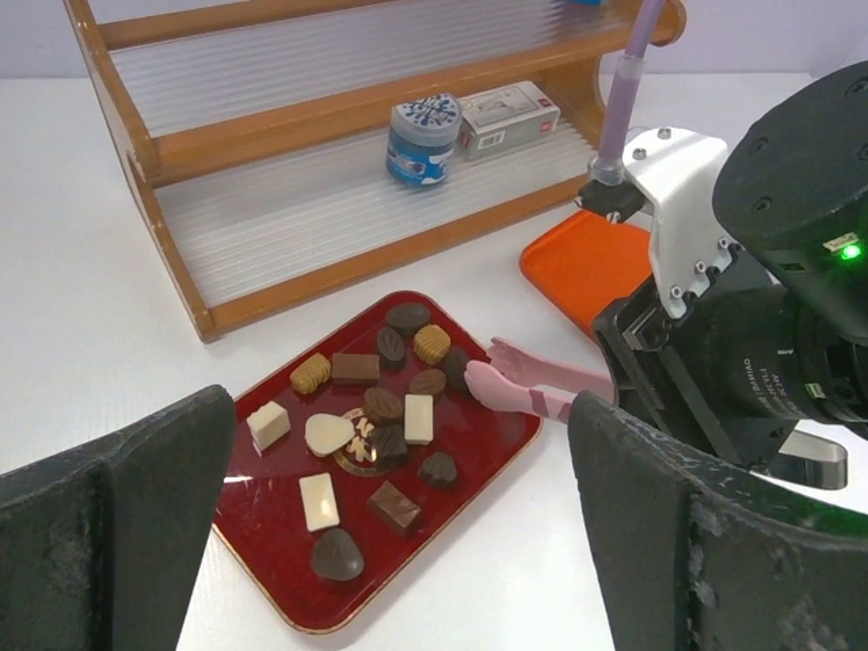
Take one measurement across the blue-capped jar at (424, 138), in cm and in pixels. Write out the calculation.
Physical size ~ 6.0 cm
Edge pixels: (390, 135), (455, 142)
Apparent size = sqrt((455 - 390)**2 + (142 - 135)**2) = 65 px
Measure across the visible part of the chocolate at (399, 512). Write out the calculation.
Physical size ~ 3.6 cm
Edge pixels: (374, 492), (415, 525)
Apparent size = sqrt((415 - 374)**2 + (525 - 492)**2) = 53 px
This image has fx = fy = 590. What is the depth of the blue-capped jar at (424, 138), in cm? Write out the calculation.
Distance from the camera = focal length * physical size / apparent size = 590 * 6.0 / 65 = 54.5 cm
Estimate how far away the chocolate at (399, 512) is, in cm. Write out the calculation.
Distance from the camera = focal length * physical size / apparent size = 590 * 3.6 / 53 = 40.1 cm
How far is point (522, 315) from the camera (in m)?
0.527
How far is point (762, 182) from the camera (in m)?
0.163
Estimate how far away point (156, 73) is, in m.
0.404
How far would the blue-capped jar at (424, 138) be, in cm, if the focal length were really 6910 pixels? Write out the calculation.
Distance from the camera = focal length * physical size / apparent size = 6910 * 6.0 / 65 = 637.8 cm
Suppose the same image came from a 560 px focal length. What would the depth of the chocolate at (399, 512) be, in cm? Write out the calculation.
Distance from the camera = focal length * physical size / apparent size = 560 * 3.6 / 53 = 38.0 cm
